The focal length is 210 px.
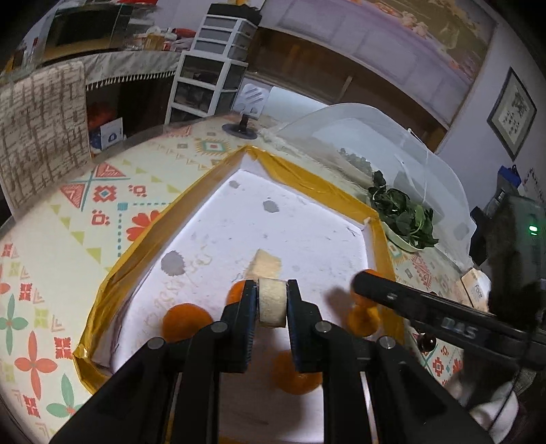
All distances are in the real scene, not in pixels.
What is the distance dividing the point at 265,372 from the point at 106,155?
332 millimetres

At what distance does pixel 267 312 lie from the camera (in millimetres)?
108

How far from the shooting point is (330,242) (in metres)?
0.267

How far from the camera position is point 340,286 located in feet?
0.722

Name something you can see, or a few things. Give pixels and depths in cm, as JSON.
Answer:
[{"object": "pale cylindrical chunk", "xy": [271, 302], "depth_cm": 10.9}, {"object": "small stand", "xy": [241, 130], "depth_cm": 42.8}]

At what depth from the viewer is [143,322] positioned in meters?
0.120

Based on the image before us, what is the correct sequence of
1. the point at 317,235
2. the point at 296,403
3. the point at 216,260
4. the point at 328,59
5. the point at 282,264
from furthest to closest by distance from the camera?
the point at 328,59 > the point at 317,235 > the point at 282,264 > the point at 216,260 > the point at 296,403

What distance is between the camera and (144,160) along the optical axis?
24.3 centimetres

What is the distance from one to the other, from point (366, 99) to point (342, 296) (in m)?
1.503

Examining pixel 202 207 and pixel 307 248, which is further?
pixel 307 248

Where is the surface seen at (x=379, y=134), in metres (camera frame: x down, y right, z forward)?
(-0.265, 0.296, 0.474)

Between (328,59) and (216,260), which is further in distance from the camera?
(328,59)

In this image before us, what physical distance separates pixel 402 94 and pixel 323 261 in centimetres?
152.8

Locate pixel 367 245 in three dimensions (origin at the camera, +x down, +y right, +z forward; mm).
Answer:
(20, 143, 290)

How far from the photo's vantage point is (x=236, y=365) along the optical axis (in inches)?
2.58

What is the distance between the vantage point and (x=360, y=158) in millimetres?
534

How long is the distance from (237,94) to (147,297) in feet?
5.198

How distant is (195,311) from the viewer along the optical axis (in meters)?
0.117
